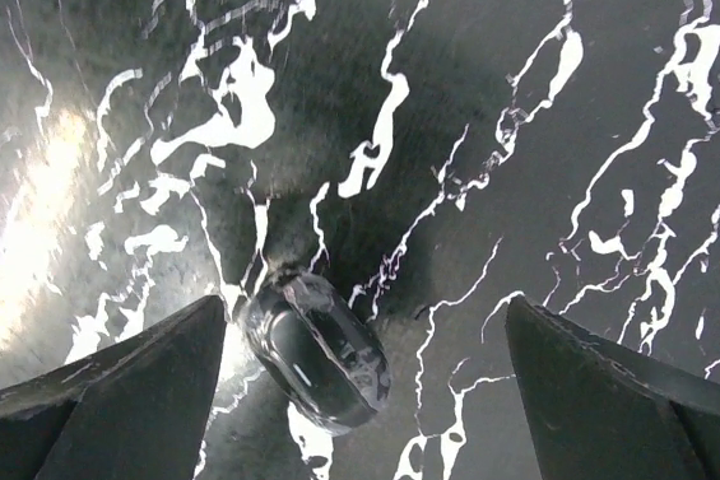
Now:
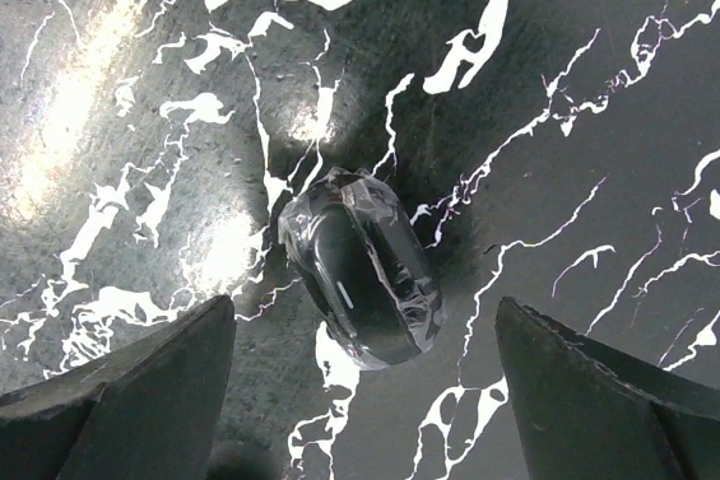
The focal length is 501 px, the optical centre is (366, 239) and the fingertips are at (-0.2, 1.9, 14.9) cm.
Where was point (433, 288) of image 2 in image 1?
[376, 355]
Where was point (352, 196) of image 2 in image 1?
[293, 293]
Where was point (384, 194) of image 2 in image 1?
[319, 285]
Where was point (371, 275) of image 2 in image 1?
[320, 354]
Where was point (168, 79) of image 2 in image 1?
[130, 222]
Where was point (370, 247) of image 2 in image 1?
[315, 332]
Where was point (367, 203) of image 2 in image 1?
[306, 296]
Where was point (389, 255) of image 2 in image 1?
[332, 335]
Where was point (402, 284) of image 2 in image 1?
[347, 357]
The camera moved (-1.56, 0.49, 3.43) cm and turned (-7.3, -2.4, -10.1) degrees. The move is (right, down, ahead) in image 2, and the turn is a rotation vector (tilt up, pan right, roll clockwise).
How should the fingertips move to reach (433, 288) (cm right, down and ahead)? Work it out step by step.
Same point in image 1: (376, 355)
Lens distortion: small
With the camera's turn undone = (376, 355) rotated by (7.3, 2.4, 10.1) degrees = (382, 291)
Shift in x = 382 - 433 = -51 px
Pixels from centre = 382 - 366 = 16 px
Depth = (focal length * move right - pixels from centre * move ahead) / shift = (501 * (-1.56) - 16 * 3.43) / (-51) = (-781.56 - 54.88) / (-51) = -836.44 / (-51) = 16.4 cm
Right of the camera = (x - centre x) * depth / focal length = (433 - 366) * 16.4 / 501 = 2.2 cm
Down from the camera = (y - centre y) * depth / focal length = (288 - 239) * 16.4 / 501 = 1.6 cm
From the fingertips = (right, down, depth) - fingertips = (2.2, 1.6, 16.4) - (-0.2, 1.9, 14.9) = (2.4, -0.3, 1.5) cm
Between the fingers? maybe
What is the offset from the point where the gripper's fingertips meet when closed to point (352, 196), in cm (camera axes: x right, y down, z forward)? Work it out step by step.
Same point in image 1: (293, 293)
Lens distortion: small
With the camera's turn undone = (293, 293) rotated by (7.3, 2.4, 10.1) degrees = (312, 218)
Shift in x = 312 - 352 = -40 px
Pixels from centre = 312 - 366 = -54 px
Depth = (focal length * move right - pixels from centre * move ahead) / shift = (501 * (-1.56) - (-54) * 3.43) / (-40) = (-781.56 - (-185.22)) / (-40) = -596.34 / (-40) = 14.9 cm
Right of the camera = (x - centre x) * depth / focal length = (352 - 366) * 14.9 / 501 = -0.4 cm
Down from the camera = (y - centre y) * depth / focal length = (196 - 239) * 14.9 / 501 = -1.3 cm
From the fingertips = (right, down, depth) - fingertips = (-0.4, -1.3, 14.9) - (-0.2, 1.9, 14.9) = (-0.2, -3.2, 0.0) cm
Between the fingers? no
